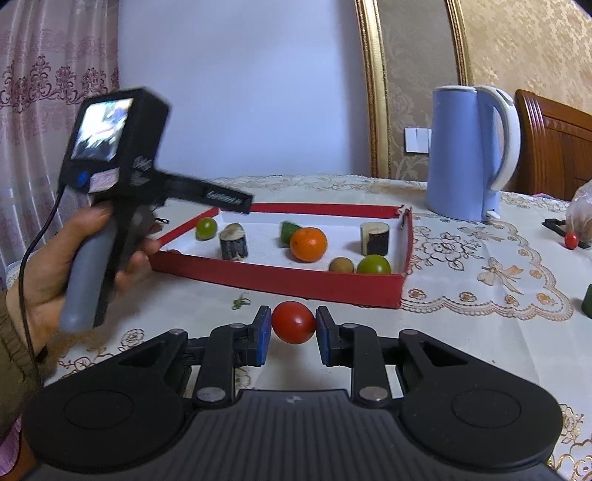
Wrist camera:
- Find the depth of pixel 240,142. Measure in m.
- Approximately 1.112m
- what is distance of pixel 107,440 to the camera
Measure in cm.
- Approximately 3.5cm
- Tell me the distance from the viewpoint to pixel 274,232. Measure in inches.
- Approximately 16.3in
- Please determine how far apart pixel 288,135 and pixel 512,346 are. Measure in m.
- Approximately 1.066m
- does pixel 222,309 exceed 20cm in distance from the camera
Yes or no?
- Yes
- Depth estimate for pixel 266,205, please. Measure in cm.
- Approximately 45.1cm
